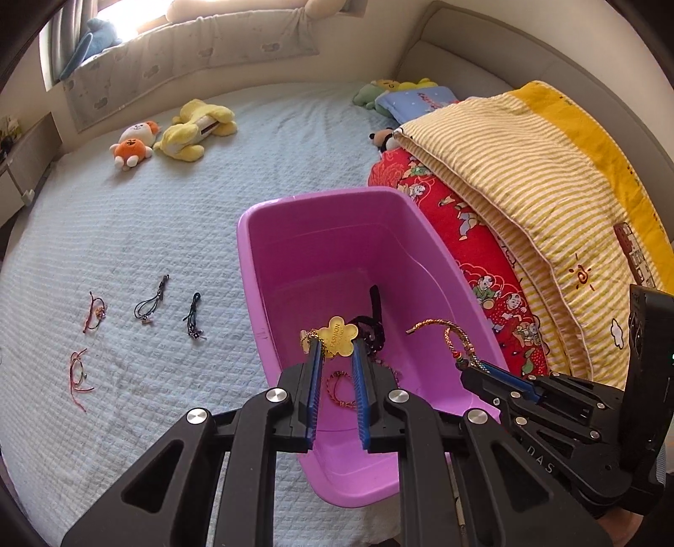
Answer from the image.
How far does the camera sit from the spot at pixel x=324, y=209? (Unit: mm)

355 mm

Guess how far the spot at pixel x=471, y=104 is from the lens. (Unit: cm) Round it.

38 cm

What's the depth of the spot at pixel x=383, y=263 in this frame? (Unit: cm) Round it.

46 cm

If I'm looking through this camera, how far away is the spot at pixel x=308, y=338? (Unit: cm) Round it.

13 cm

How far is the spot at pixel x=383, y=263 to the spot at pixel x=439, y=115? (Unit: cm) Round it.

31 cm

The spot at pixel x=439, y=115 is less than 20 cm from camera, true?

no

